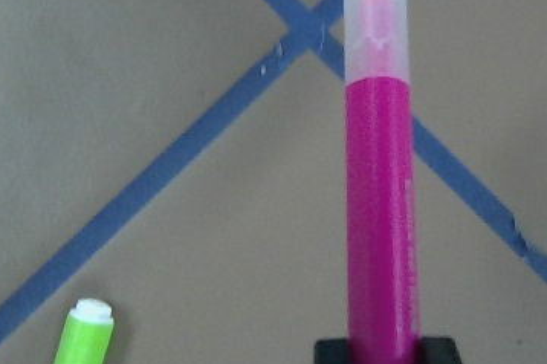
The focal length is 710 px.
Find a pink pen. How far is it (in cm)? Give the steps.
Position in the image: (384, 334)
Endpoints: (349, 217), (413, 214)
Size in pixels = sqrt((413 - 349)**2 + (217 - 214)**2) = 64 px
True size ~ 1.4 cm
Distance = focal length * true size / size in pixels = 710 * 1.4 / 64 = 15.5 cm
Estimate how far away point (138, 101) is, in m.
0.262
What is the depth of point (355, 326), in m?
0.148
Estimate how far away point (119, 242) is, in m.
0.254
